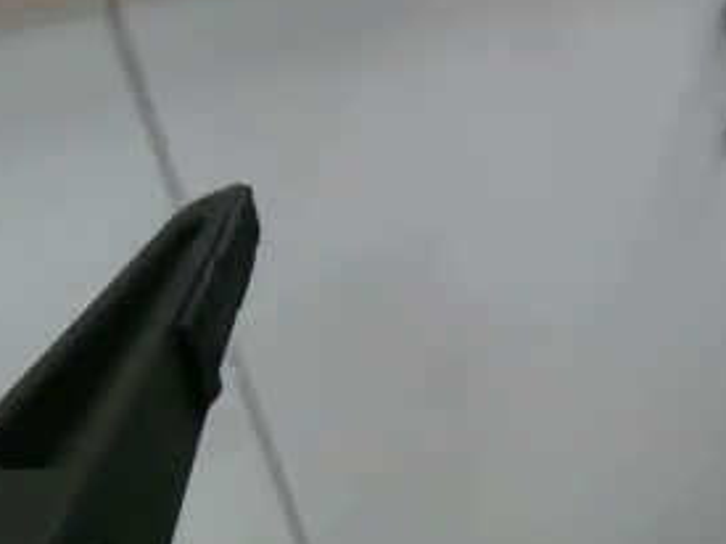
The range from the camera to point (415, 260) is 532 mm.
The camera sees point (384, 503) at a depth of 597 mm.
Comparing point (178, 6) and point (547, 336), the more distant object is point (547, 336).
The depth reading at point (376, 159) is 500 mm.
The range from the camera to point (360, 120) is 488 mm.
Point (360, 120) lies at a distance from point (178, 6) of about 108 mm.
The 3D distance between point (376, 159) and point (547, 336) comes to 179 mm.
